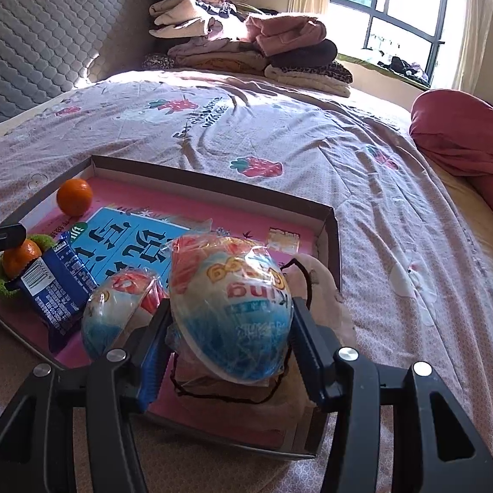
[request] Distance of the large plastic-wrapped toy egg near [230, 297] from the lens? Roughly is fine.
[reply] About 9 cm.
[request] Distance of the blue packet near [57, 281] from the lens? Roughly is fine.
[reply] About 14 cm.
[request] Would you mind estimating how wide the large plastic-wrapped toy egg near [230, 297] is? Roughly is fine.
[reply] About 5 cm.
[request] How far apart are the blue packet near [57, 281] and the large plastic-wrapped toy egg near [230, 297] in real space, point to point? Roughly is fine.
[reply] About 13 cm.
